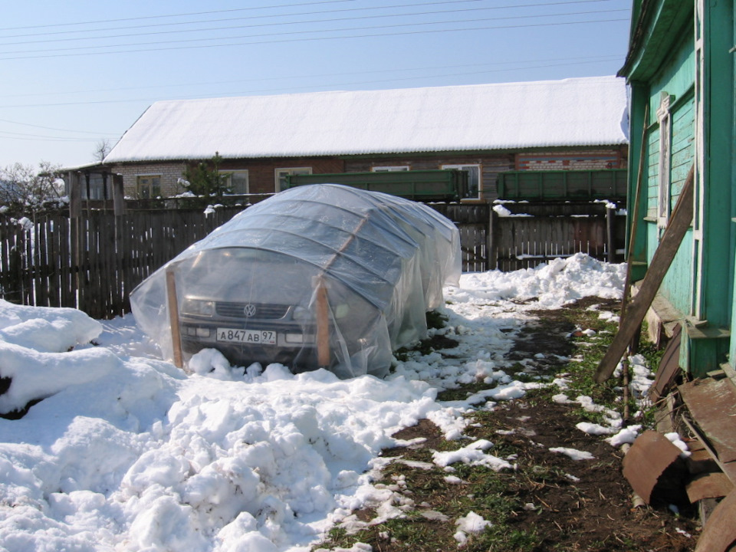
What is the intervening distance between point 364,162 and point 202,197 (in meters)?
8.08

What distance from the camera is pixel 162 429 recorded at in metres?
4.06

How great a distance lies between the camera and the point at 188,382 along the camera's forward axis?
5168mm

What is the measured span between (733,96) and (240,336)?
14.3ft

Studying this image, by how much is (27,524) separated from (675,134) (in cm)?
724

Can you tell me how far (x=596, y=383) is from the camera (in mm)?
5672

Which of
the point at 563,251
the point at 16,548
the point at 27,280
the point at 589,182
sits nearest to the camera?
the point at 16,548

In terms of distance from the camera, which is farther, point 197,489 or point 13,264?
point 13,264

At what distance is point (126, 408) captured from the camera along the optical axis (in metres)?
4.20

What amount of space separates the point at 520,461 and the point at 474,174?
24006 mm

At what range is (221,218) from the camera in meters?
12.0

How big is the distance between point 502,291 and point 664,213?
4.11 m

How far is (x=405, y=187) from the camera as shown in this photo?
20.8 meters

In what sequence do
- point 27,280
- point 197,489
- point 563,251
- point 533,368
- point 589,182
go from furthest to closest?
point 589,182 > point 563,251 > point 27,280 > point 533,368 > point 197,489

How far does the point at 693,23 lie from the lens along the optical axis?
6.00 metres

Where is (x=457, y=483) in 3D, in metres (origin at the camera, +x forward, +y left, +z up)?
(3.91, -0.54, -1.26)

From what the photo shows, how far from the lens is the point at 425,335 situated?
302 inches

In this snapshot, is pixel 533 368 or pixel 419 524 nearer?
pixel 419 524

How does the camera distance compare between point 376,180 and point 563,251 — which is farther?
point 376,180

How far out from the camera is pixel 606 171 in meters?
20.7

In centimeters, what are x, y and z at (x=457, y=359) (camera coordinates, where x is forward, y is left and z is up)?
(706, -98, -91)

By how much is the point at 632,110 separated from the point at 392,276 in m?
5.34

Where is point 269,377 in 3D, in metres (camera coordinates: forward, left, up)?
(5.76, 0.88, -0.91)
